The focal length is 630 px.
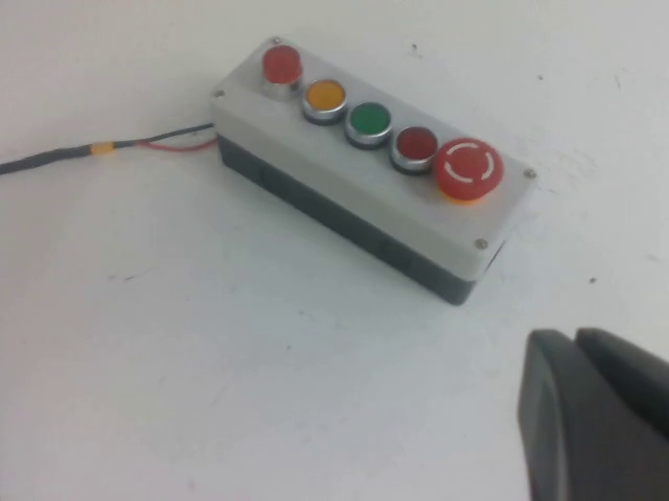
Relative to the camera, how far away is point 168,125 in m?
0.48

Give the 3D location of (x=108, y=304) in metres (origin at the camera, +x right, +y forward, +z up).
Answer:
(-0.138, 0.402, -0.030)

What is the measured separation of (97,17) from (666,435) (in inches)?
22.33

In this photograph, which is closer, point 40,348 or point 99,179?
point 40,348

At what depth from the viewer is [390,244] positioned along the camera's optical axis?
394mm

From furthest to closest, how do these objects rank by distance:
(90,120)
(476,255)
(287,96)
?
(90,120)
(287,96)
(476,255)

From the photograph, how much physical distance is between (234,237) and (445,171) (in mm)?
153

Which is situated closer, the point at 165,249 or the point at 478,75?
the point at 165,249

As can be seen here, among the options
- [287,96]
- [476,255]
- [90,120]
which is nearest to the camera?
[476,255]

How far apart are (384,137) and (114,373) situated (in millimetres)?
214

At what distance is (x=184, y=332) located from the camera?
393 millimetres

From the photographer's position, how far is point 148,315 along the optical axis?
399 millimetres

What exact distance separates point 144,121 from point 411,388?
281 millimetres

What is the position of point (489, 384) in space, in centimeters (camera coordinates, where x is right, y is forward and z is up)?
(9.7, 37.5, -7.5)

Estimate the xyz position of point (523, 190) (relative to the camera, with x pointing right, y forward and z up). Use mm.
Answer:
(114, 366, 39)

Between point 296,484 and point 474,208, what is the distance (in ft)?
0.60

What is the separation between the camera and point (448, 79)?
49.7 centimetres

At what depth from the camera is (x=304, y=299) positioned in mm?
404

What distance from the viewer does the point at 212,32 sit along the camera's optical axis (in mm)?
526

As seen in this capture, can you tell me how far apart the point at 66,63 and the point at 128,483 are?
0.34m

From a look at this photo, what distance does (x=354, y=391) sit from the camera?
373mm

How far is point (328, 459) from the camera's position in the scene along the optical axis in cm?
35.4

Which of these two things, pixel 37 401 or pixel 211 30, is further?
pixel 211 30
